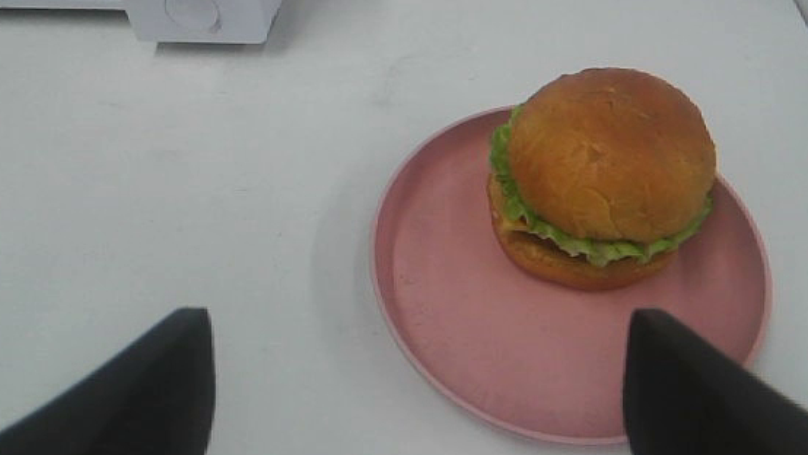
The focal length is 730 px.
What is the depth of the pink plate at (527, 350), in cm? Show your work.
Actual size ≈ 19.9 cm
Opposite edges: (376, 226), (754, 350)
Size in the image = √((754 - 376)² + (350 - 226)²) = 398 px
Distance from the camera = focal length · actual size / size in the image = 730 · 19.9 / 398 = 36.5 cm
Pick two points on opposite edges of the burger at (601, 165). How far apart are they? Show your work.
Actual size ≈ 11.4 cm
Opposite edges: (601, 69), (601, 289)
Size in the image = 289 - 69 = 220 px
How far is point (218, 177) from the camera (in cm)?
45.7
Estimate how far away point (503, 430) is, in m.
0.337
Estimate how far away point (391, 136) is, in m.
0.479
